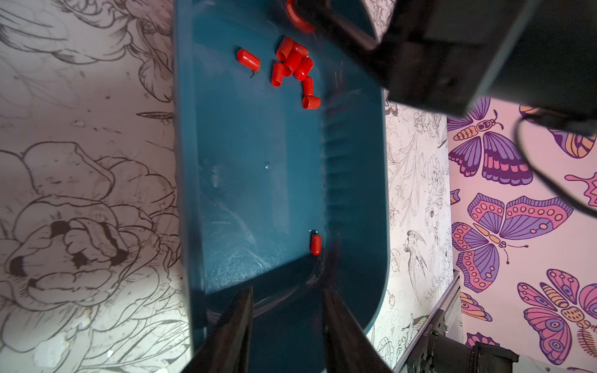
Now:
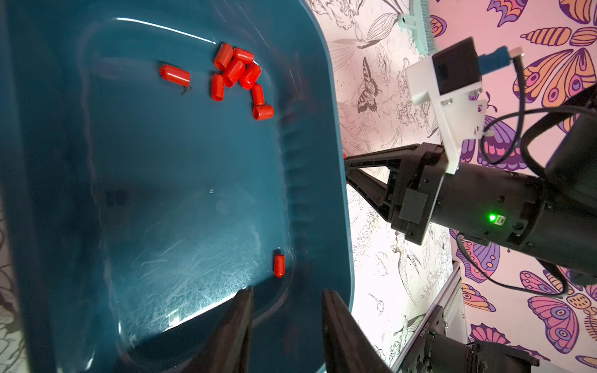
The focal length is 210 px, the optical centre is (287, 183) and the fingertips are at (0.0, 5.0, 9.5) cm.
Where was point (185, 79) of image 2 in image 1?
[256, 64]
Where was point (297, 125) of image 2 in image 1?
[339, 117]
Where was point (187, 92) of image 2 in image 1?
[254, 76]
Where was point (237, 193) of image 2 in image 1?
[284, 172]
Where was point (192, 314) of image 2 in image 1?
[247, 276]
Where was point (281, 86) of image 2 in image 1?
[327, 81]
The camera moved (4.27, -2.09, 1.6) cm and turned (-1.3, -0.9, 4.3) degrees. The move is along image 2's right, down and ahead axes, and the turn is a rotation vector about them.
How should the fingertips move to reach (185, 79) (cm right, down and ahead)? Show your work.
Same point in image 1: (256, 64)
Lens distortion: small
With the camera's turn undone = (256, 64) rotated by (1.3, 0.9, -4.3) degrees = (250, 61)
Parallax in x = 250 - 185 = 65 px
Pixels from centre = 250 - 287 = -37 px
Depth = (focal length · move right - pixels from centre · move ahead) / parallax = (210 · 4.27 - (-37) · 1.6) / 65 = (896.7 - (-59.2)) / 65 = 955.9 / 65 = 14.7 cm
Right of the camera ≈ -7.2 cm
Down from the camera ≈ -6.9 cm
From the fingertips = (right, down, depth) - fingertips = (-7.2, -6.9, 14.7) - (0.0, 5.0, 9.5) = (-7.2, -11.9, 5.2) cm
Is that point where the fingertips would close? no
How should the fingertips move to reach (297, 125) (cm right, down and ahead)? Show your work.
Same point in image 1: (339, 117)
Lens distortion: small
With the camera's turn undone = (339, 117) rotated by (1.3, 0.9, -4.3) degrees = (338, 108)
Parallax in x = 338 - 297 = 41 px
Pixels from centre = 338 - 287 = 51 px
Depth = (focal length · move right - pixels from centre · move ahead) / parallax = (210 · 4.27 - 51 · 1.6) / 41 = (896.7 - 81.6) / 41 = 815.1 / 41 = 19.9 cm
Right of the camera ≈ 0.9 cm
Down from the camera ≈ -5.2 cm
From the fingertips = (right, down, depth) - fingertips = (0.9, -5.2, 19.9) - (0.0, 5.0, 9.5) = (0.9, -10.2, 10.4) cm
Is that point where the fingertips would close? no
